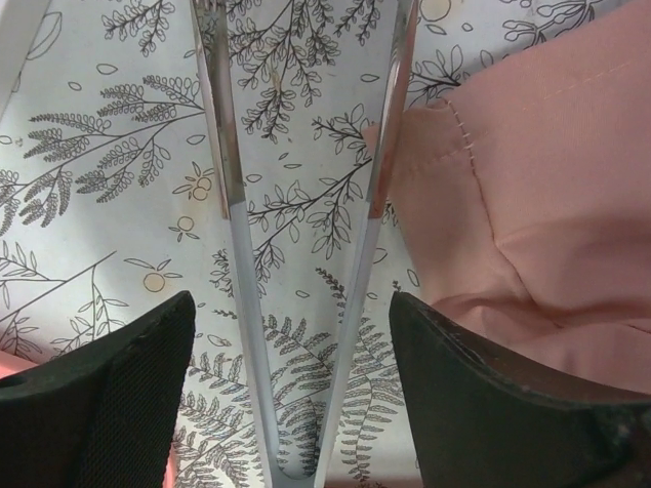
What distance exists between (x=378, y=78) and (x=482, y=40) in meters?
0.033

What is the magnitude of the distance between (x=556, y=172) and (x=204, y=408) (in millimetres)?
158

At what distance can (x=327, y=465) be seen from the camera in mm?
190

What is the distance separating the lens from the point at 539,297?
15.3cm

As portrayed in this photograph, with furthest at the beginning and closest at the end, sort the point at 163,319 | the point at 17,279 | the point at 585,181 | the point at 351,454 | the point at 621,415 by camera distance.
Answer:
the point at 351,454
the point at 17,279
the point at 585,181
the point at 163,319
the point at 621,415

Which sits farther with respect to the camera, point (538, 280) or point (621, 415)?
point (538, 280)

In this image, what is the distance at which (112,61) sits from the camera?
0.143 m

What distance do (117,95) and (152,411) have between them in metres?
0.105

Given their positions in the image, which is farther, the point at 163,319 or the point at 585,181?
the point at 585,181

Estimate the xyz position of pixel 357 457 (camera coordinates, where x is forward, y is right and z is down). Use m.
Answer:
(0.188, 0.013, 0.091)

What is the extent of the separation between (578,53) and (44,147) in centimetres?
17.6

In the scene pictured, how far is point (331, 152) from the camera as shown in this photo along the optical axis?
150mm

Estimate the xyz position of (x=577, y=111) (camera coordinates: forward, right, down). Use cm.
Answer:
(13.7, 7.5, -4.0)

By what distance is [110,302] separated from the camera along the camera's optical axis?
169mm

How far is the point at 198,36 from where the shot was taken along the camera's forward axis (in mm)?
140

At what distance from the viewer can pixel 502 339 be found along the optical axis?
155mm

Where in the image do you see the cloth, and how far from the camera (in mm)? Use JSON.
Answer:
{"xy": [565, 193], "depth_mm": 143}

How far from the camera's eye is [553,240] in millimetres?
147
